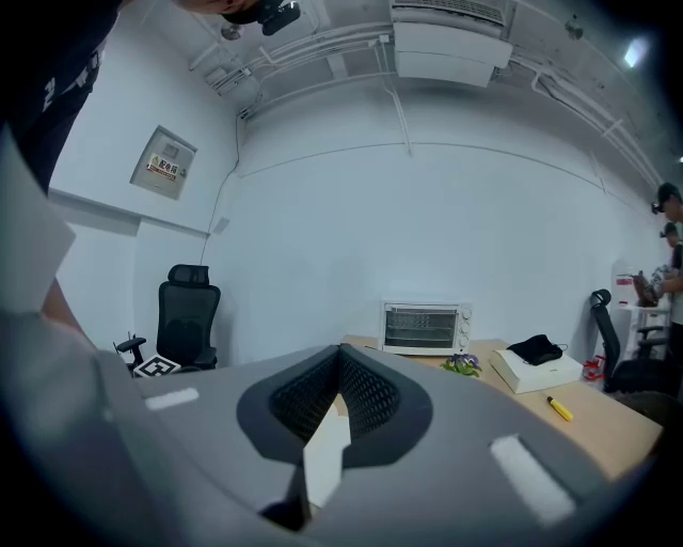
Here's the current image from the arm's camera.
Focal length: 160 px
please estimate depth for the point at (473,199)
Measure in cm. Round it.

82 cm.

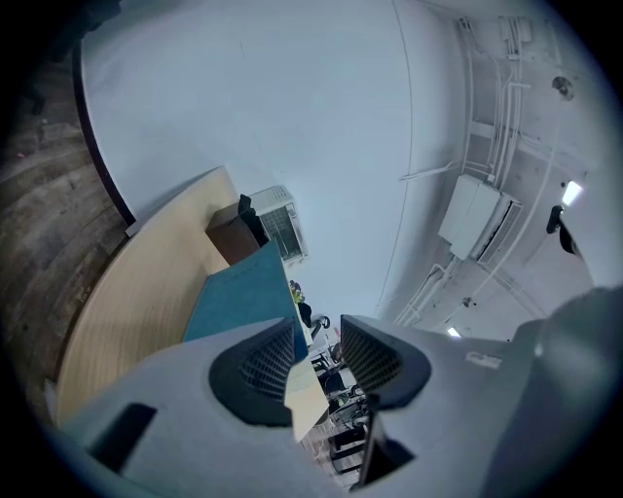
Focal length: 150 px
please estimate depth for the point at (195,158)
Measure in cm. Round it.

55 cm.

